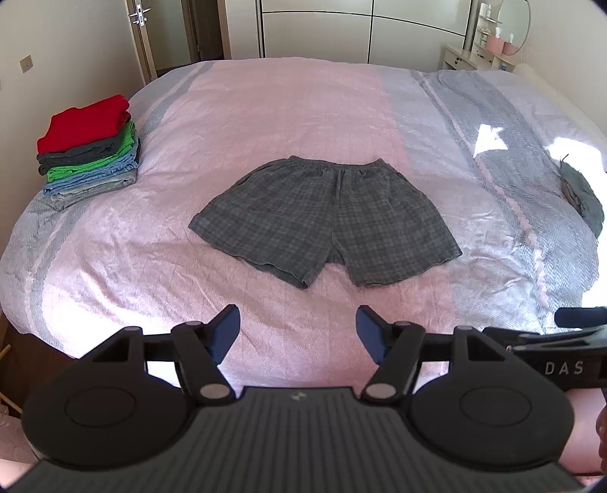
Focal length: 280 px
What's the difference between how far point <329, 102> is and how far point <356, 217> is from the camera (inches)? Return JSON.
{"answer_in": 13.5}
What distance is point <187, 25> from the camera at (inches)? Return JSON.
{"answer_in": 93.3}
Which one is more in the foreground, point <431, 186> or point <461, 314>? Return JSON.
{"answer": "point <461, 314>"}
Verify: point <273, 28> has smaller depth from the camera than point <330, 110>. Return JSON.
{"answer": false}
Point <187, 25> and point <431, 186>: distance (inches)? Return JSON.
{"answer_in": 132.9}
